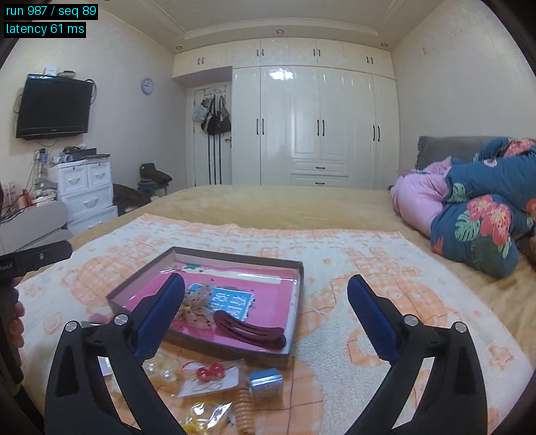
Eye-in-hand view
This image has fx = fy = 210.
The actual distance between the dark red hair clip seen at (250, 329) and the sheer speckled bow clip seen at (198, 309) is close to 8.2 cm.
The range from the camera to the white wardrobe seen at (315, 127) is 244.0 cm.
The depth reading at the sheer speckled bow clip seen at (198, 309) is 27.1 cm.
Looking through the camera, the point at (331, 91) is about 225.3 cm away.
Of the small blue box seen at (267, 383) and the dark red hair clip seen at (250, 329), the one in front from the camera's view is the small blue box.
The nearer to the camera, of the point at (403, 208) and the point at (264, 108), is the point at (403, 208).
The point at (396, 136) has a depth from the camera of 228.3 cm.
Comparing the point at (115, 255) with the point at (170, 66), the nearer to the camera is the point at (115, 255).
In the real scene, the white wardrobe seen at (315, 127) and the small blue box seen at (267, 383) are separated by 274.1 cm, point to point.
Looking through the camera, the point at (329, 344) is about 23.1 cm away.
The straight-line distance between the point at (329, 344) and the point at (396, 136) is 300.8 cm.
